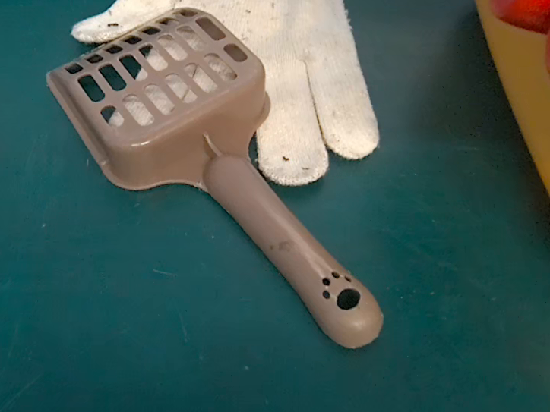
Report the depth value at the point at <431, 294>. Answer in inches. 7.8 in
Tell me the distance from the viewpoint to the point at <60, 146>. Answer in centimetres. 22.3 cm
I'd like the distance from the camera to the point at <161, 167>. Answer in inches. 8.0 in
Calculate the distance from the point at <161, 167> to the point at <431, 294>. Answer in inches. 4.4 in
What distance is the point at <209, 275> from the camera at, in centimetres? 19.4 cm
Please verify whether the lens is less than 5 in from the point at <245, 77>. no
